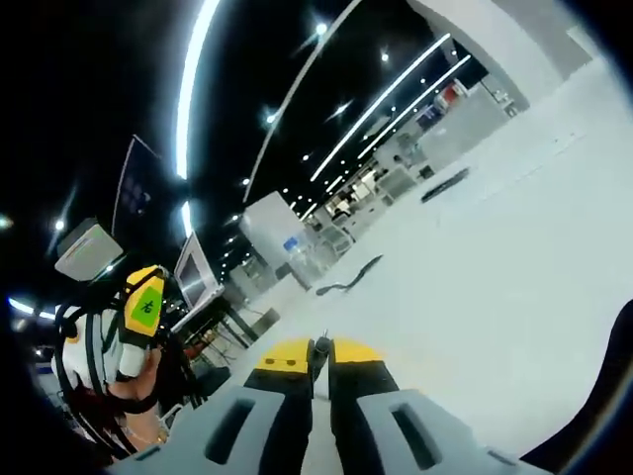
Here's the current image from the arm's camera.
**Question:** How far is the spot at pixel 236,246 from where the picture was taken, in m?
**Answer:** 5.040

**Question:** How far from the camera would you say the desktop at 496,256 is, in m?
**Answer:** 0.130

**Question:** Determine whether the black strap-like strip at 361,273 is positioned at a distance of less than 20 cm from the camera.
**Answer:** No.

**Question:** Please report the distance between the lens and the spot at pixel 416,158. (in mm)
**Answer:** 4942

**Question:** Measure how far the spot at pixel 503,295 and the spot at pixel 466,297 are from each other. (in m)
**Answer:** 0.034

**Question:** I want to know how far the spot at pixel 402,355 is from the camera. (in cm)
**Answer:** 12.7

